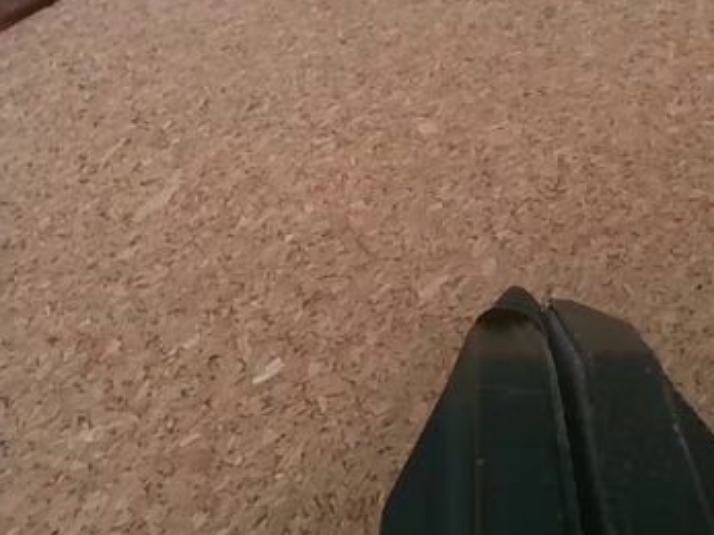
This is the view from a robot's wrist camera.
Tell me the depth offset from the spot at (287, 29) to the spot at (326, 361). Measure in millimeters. -57
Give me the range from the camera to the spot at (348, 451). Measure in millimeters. 101
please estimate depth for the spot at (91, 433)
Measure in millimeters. 109
